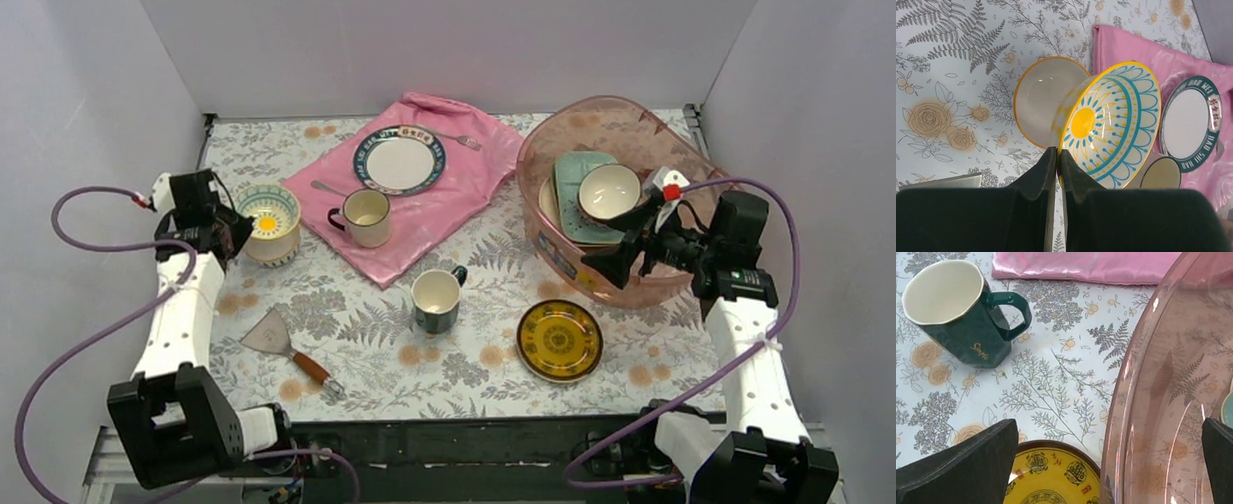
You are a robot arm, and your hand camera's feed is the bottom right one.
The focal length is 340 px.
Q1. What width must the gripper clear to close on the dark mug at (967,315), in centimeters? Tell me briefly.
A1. 7.8 cm or so.

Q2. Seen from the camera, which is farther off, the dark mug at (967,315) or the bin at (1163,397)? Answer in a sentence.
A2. The bin is farther.

